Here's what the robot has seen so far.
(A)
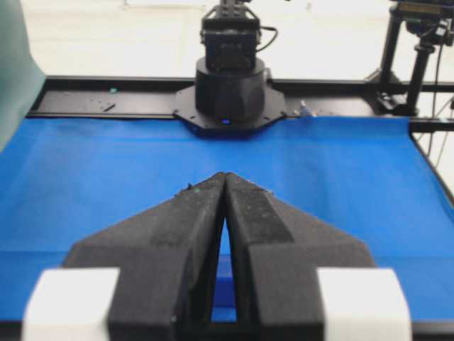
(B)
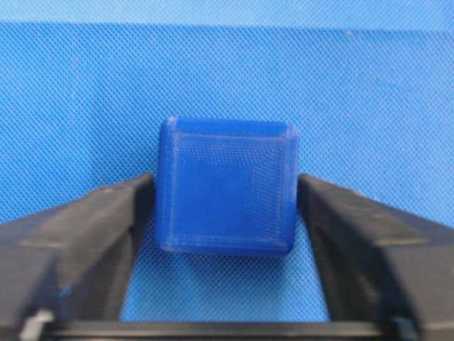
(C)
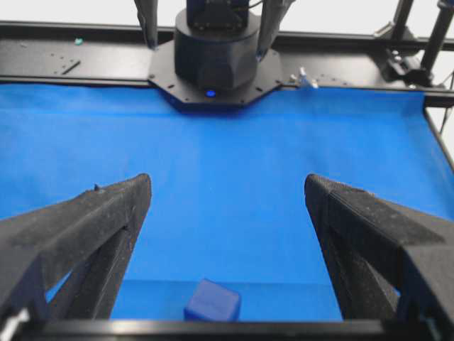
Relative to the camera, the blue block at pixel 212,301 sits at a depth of 37.8cm.
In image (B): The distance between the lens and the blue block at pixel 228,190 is 13.7cm.
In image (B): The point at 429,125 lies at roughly 17.9cm from the camera.
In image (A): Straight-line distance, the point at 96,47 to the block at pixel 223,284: 253.3cm.
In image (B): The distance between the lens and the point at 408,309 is 8.6cm.
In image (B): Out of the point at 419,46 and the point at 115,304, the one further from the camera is the point at 419,46.
